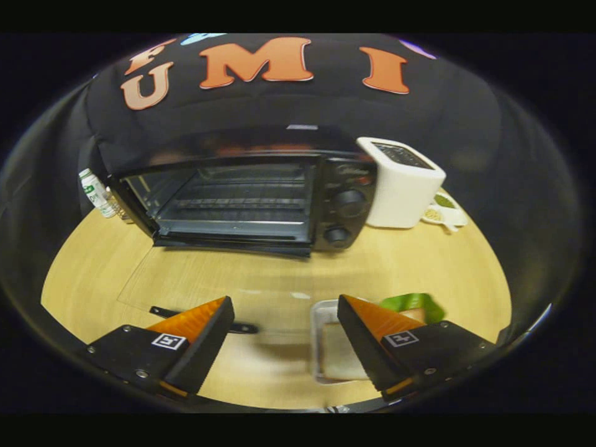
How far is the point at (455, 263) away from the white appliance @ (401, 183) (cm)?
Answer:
22.0 cm or so.
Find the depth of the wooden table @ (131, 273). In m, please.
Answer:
Its depth is about 0.281 m.
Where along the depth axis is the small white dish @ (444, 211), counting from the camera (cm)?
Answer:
41.3 cm or so.
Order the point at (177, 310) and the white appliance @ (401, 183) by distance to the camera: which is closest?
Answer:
The point at (177, 310), I think.
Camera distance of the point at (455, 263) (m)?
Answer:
Around 0.307 m.
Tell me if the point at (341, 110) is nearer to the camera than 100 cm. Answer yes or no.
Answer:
Yes.
